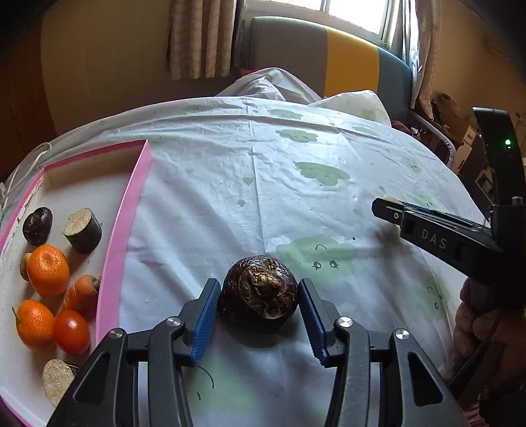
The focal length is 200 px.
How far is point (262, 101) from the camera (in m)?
0.369
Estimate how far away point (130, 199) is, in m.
0.145
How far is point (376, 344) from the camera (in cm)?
6.2
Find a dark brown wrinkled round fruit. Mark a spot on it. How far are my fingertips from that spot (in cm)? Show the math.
Where the fingertips would meet: at (258, 281), depth ~ 13.1 cm
Dark brown wrinkled round fruit: at (259, 295), depth ~ 10.1 cm
Ahead = object depth - fingertip depth = 10.1 - 13.1 = -3.0 cm
Right of the fingertips ~ 0.1 cm
Down from the fingertips ~ 0.0 cm
Straight-line distance = sqrt(ahead**2 + right**2 + down**2) = sqrt((-3.0)**2 + 0.1**2 + 0.0**2) = 3.0 cm
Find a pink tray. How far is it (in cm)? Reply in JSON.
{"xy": [123, 239], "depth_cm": 12.8}
